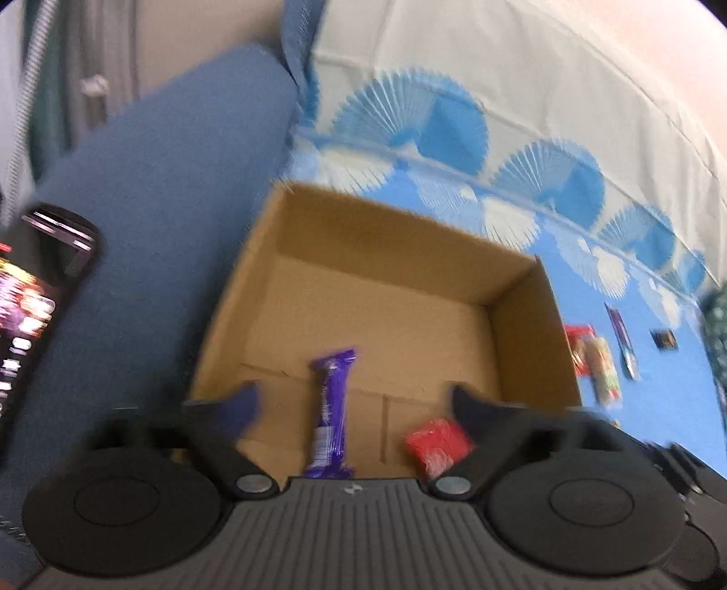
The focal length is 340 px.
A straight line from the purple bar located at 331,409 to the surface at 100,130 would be 33.6 cm long.
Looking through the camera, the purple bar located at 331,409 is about 26.6 cm away.
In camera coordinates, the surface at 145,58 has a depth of 54.6 cm.
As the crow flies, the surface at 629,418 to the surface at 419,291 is 41.9 cm.
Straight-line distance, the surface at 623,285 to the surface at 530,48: 52.9 cm.
